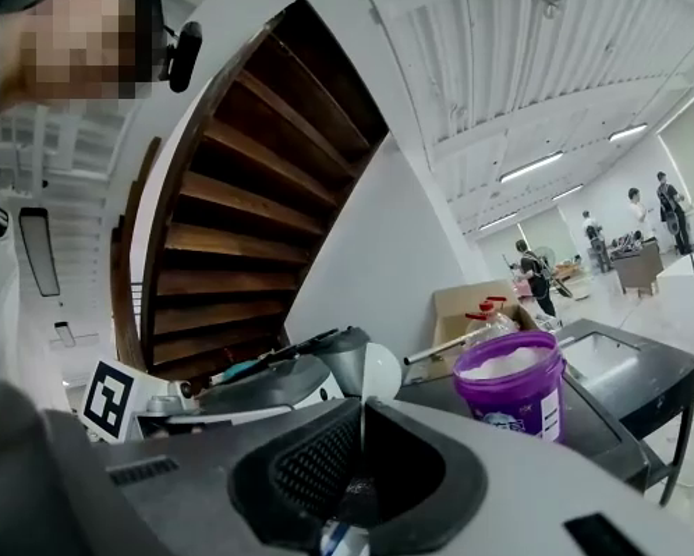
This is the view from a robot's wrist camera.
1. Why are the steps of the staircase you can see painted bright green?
The steps aren't green; they are brown.
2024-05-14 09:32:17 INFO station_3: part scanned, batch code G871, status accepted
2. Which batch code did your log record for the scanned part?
G871
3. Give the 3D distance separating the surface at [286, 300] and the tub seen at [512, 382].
~198 centimetres
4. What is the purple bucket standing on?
A dark table
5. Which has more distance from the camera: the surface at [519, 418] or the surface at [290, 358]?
the surface at [290, 358]
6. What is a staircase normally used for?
Walking between floors
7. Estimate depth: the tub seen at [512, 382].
~19 centimetres
